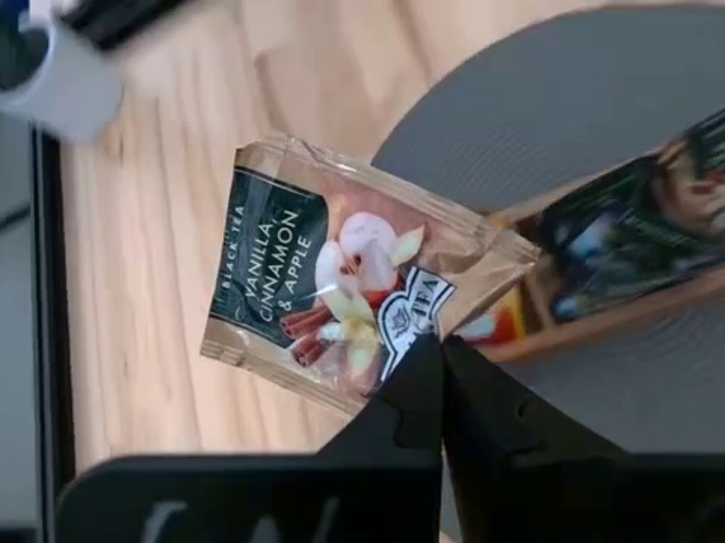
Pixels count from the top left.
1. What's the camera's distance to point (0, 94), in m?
Around 0.484 m.
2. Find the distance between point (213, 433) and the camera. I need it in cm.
Around 37.8 cm.
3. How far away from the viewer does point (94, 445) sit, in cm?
Around 42.4 cm.
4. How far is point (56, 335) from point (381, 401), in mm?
Around 486 mm.
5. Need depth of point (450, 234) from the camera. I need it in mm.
Around 106 mm.
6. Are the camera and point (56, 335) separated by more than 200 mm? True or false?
True.
